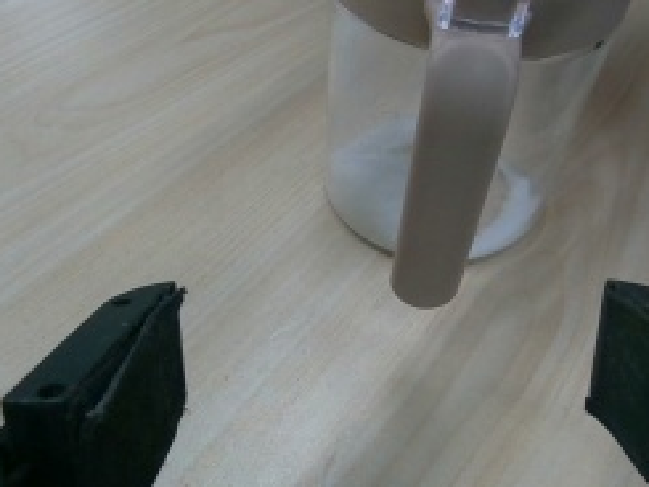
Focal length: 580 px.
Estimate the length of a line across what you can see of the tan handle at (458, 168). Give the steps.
Actual span ≈ 1.7 cm
Edge pixels: (415, 161), (494, 174)
Apparent span = sqrt((494 - 415)^2 + (174 - 161)^2) = 80 px
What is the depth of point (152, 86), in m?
0.250
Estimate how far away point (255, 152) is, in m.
0.226
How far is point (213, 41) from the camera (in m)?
0.276
